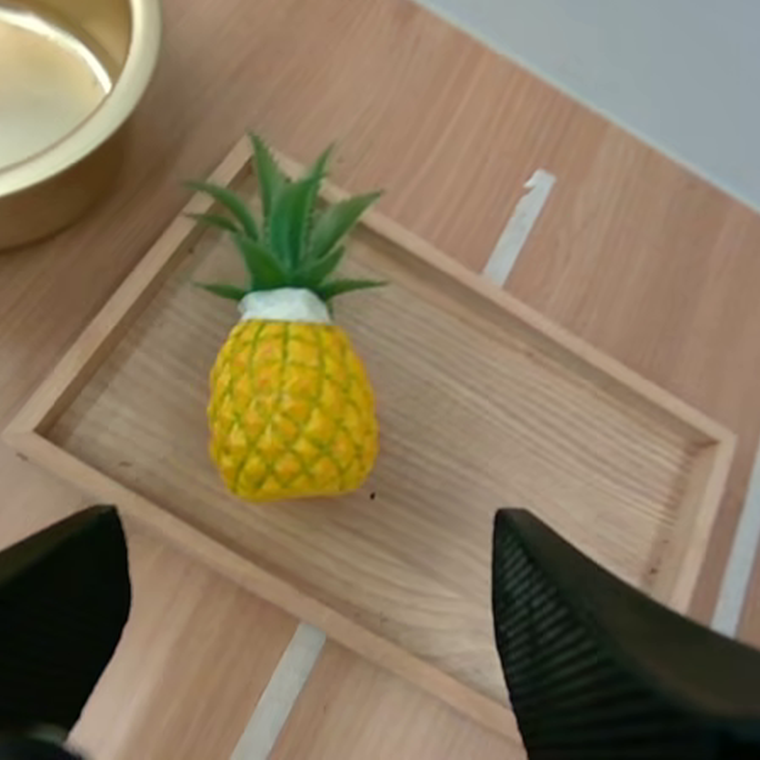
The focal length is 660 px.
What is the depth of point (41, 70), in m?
0.297
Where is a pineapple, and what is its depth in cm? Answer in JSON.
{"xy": [290, 416], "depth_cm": 21.3}
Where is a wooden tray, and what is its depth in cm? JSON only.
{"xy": [502, 411], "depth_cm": 29.3}
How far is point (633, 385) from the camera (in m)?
0.295
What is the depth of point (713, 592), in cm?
29.7
